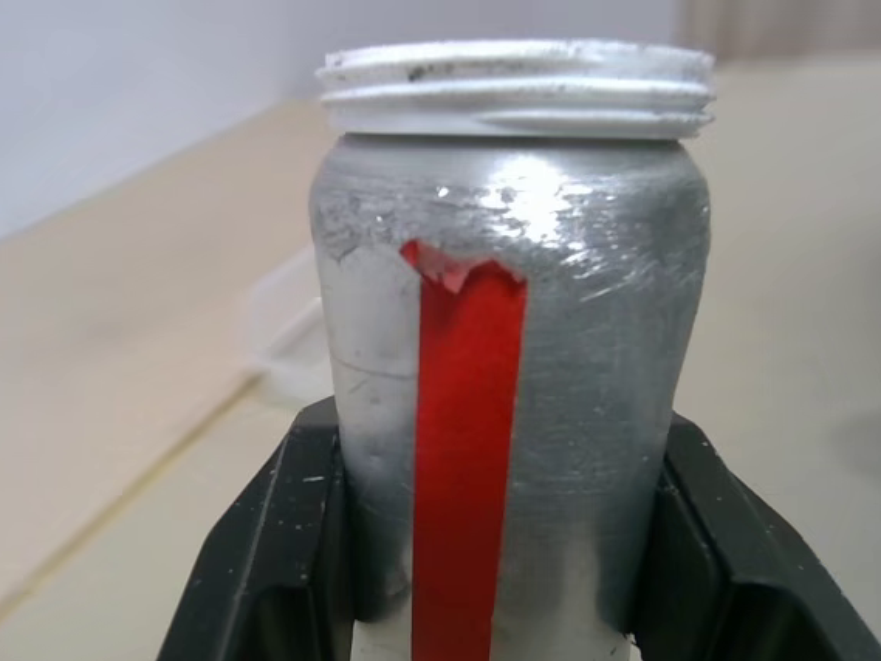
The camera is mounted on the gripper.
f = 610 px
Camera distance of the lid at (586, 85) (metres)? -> Looks like 0.053m.
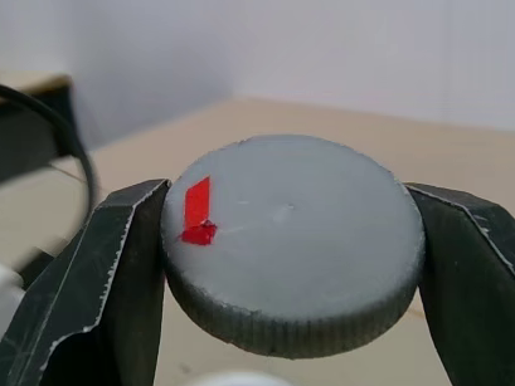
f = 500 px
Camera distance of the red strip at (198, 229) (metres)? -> Looks like 0.087m.
